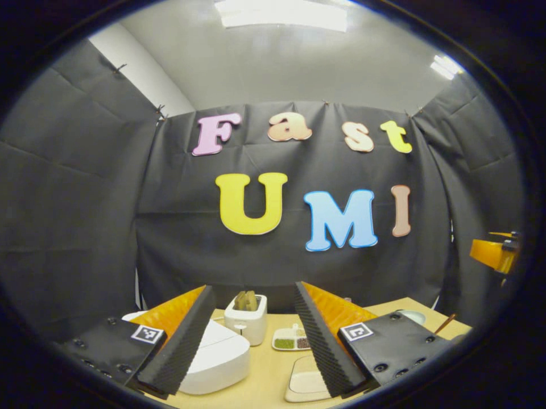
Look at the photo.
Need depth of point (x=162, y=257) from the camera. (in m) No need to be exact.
Around 0.80 m.
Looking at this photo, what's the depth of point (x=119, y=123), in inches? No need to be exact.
26 in from the camera.
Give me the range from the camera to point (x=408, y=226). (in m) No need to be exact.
Estimated at 0.80 m.
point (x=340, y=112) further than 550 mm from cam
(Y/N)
Y
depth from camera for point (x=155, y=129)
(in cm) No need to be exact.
Roughly 103 cm from the viewpoint.
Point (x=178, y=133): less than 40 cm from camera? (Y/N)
N
